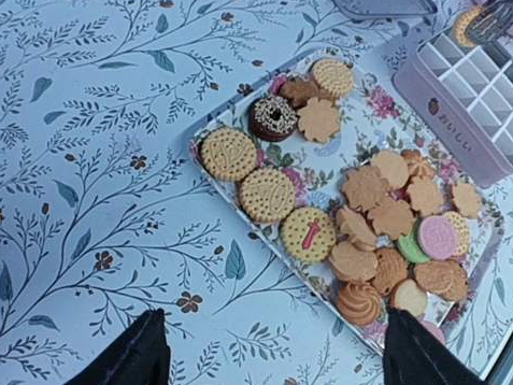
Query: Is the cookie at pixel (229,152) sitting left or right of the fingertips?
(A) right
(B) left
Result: (B) left
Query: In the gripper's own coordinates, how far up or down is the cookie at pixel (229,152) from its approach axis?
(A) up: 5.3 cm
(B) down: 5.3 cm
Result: (B) down: 5.3 cm
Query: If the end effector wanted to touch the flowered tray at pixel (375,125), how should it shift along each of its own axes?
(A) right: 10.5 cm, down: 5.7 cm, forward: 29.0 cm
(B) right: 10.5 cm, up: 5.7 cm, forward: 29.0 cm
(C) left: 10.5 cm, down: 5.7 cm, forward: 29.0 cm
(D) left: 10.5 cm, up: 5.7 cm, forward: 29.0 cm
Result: (A) right: 10.5 cm, down: 5.7 cm, forward: 29.0 cm
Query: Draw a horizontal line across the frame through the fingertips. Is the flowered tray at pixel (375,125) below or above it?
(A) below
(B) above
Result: (B) above
